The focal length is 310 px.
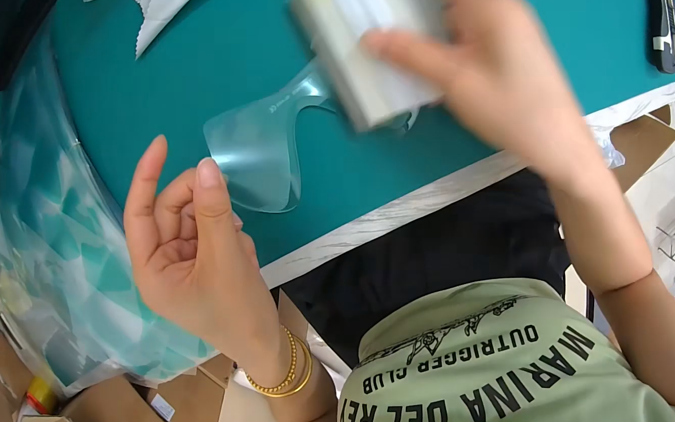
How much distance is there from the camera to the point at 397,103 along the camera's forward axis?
0.530 ft

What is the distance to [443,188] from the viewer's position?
213 mm

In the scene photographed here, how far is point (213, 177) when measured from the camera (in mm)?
150

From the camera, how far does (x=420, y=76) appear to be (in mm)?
135

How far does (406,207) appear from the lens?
0.218 meters

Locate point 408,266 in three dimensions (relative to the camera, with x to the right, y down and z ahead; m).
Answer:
(0.074, 0.058, 0.316)

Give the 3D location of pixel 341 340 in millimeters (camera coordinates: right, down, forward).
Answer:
(0, 167, 383)

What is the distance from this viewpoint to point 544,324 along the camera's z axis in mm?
157

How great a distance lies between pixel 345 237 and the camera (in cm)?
22.9

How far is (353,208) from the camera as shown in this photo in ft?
0.728

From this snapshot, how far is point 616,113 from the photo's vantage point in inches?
6.90

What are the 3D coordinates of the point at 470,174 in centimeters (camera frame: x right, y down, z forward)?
(9.4, -2.7, 20.7)
